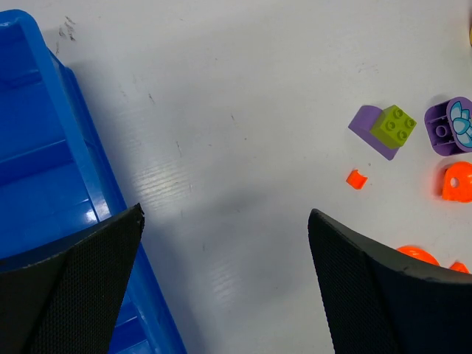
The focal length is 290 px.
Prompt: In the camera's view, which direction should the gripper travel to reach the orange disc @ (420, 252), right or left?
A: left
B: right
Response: B

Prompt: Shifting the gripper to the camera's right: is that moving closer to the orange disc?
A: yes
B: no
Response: A

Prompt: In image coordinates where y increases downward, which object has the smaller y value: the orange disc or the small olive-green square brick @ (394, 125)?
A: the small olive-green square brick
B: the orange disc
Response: A

